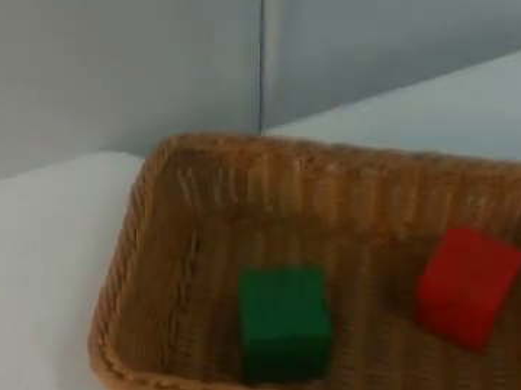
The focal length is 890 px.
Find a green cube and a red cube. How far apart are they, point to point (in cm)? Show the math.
Green cube: pixel (286, 332), depth ≈ 49.0 cm
Red cube: pixel (463, 284), depth ≈ 51.7 cm
Offset in the image plane ≈ 10.5 cm
Depth offset = 51.7 - 49.0 = 2.7 cm
Total distance = √(offset in the image plane² + depth offset²) = √(10.5² + 2.7²) = 10.8 cm
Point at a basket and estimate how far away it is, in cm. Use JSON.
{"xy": [222, 205], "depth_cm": 59.9}
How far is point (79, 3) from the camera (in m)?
0.55
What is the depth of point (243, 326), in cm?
49.2
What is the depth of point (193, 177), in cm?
58.3
